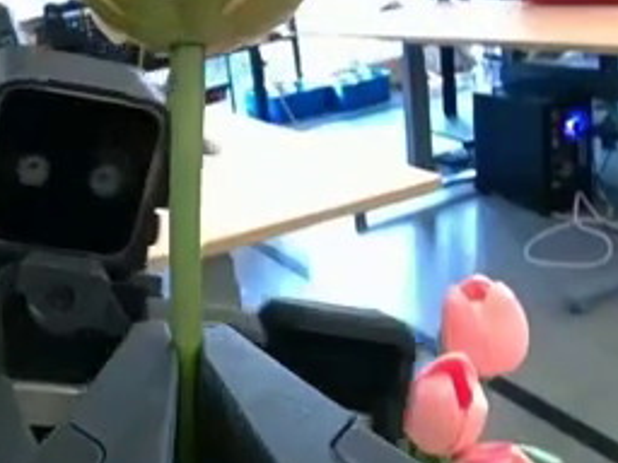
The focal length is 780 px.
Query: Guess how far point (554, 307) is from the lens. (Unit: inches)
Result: About 110.7 in
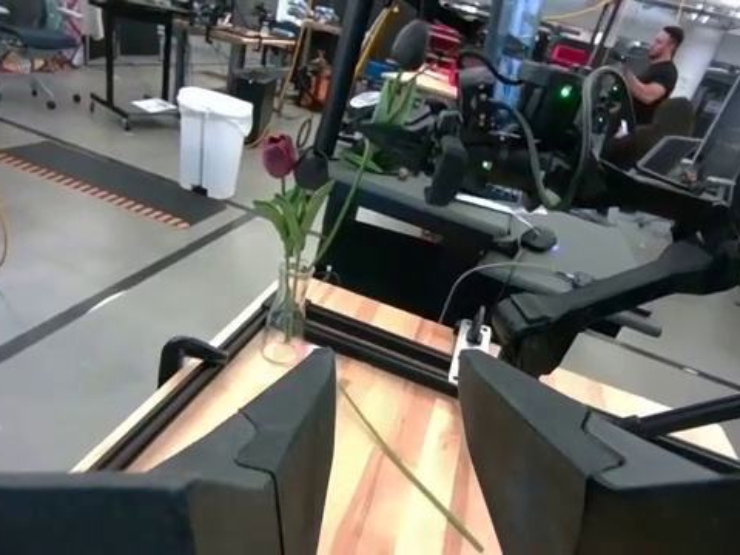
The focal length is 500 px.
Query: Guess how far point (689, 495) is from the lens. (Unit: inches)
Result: About 1.7 in
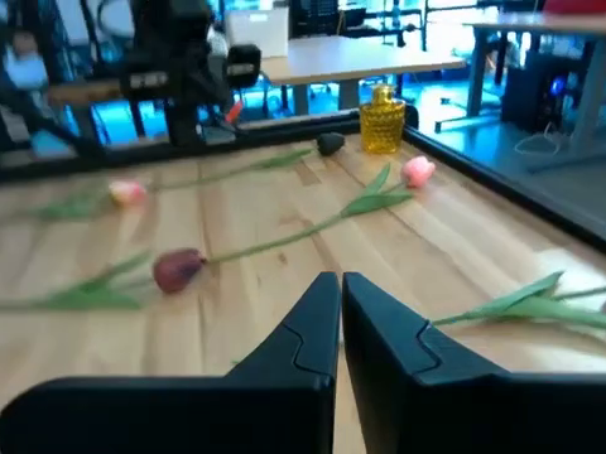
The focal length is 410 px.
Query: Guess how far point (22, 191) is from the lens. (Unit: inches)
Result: About 25.3 in
